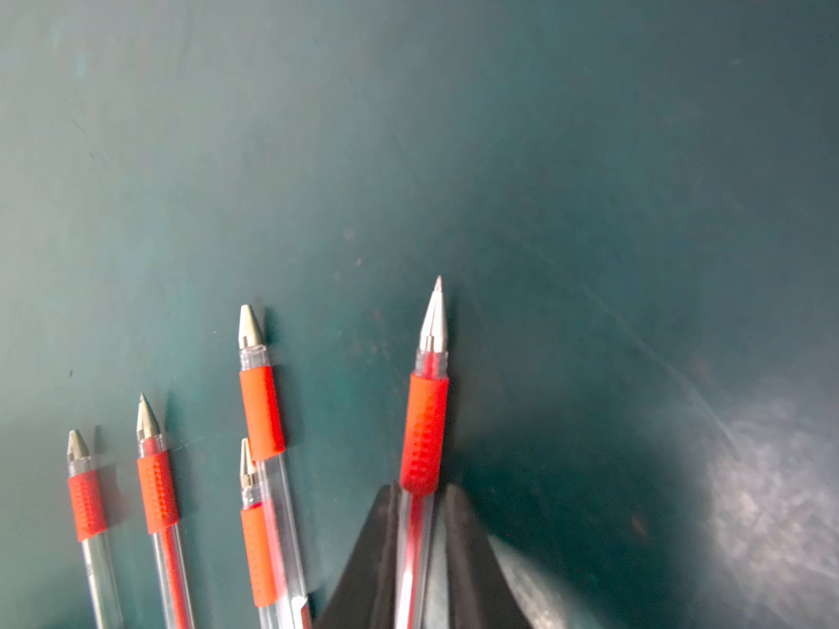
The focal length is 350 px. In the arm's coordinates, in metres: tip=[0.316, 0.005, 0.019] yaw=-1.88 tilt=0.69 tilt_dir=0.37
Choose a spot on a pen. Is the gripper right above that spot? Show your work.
Pen: at (425, 430)
Spot straight below the gripper: (429, 495)
Error right in the picture ≈ 0.002 m
Error up in the picture ≈ 0.020 m
Picture right, in the arm's axes = (cos(yaw), sin(yaw)) = (cos(-1.88), sin(-1.88)) = (-0.304, -0.953)
Picture up, in the arm's axes = (-sin(yaw), cos(yaw)) = (0.953, -0.304)
Move = error right × picture right + error up × picture up = 0.002 × (-0.304, -0.953) + 0.020 × (0.953, -0.304) = (0.018, -0.008) m
New position = tip + move = (0.316, 0.005) + (0.018, -0.008) = (0.334, -0.003) m
Distance to move = √(0.018² + (-0.008)²) = 0.01970 m
Lined up (within 0.02 m)? 0.01970 < 0.02, so yes
